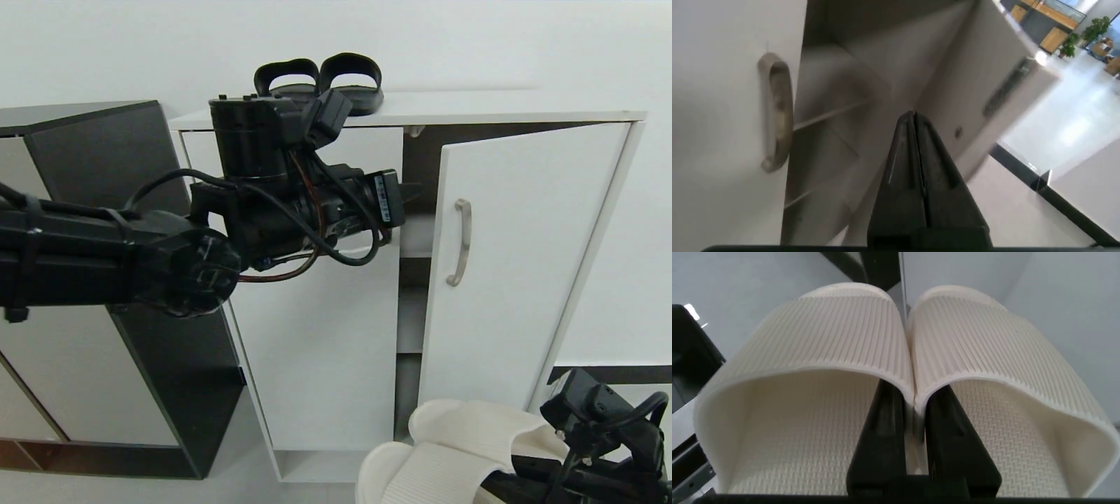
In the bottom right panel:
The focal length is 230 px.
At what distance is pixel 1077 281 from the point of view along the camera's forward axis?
286 millimetres

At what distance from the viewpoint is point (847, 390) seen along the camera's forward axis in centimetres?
14.9

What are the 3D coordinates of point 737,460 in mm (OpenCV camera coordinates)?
(-90, 47, 129)

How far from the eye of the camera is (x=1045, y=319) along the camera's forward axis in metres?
0.354

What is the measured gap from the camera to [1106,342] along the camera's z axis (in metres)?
0.314

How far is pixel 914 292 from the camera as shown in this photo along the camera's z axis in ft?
1.954

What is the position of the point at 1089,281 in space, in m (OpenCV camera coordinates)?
(0.236, -0.116, 0.278)

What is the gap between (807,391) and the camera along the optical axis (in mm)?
149

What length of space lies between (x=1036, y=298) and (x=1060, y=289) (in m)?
0.037

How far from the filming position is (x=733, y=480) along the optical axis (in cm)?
12.1

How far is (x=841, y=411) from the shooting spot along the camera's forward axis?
5.51 inches

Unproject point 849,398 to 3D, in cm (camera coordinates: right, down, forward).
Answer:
(-3.0, 1.3, 14.6)

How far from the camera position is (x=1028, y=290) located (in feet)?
1.127
